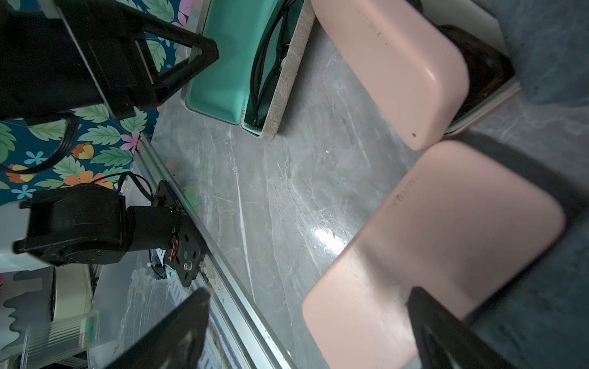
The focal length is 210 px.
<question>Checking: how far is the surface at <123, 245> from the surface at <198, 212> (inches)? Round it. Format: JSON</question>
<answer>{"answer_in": 4}</answer>
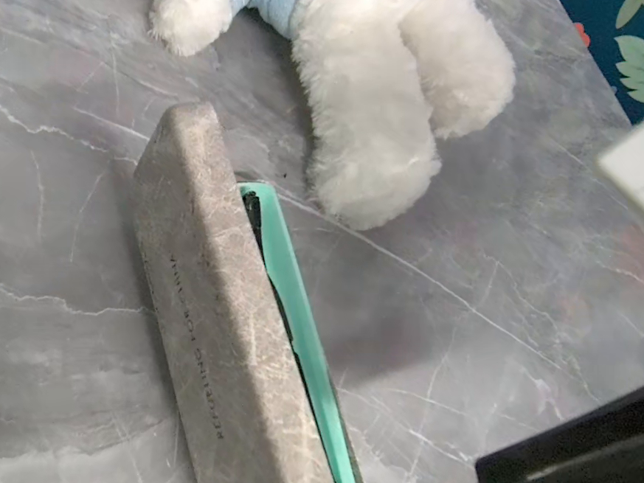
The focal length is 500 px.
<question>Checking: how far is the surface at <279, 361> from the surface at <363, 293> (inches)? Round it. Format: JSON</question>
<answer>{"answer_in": 6}</answer>
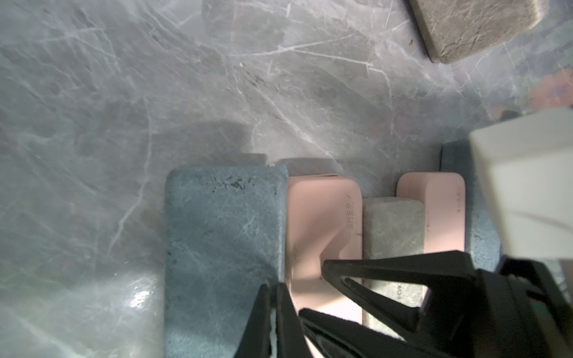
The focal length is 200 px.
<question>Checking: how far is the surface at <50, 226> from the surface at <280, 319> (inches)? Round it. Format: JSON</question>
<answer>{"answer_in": 6}</answer>
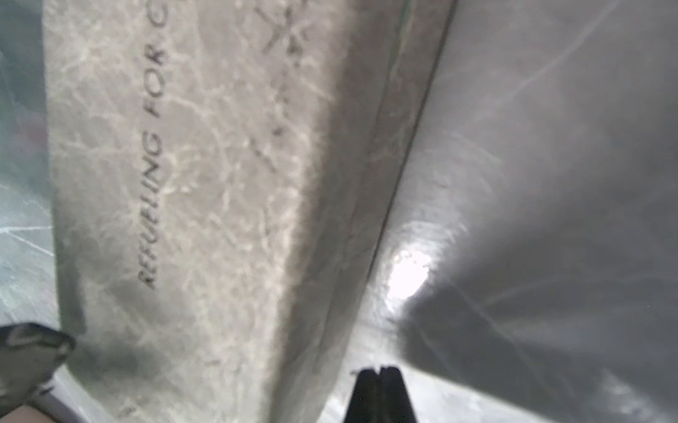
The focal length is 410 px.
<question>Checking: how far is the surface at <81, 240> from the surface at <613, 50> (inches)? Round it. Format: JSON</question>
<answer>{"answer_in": 4}</answer>
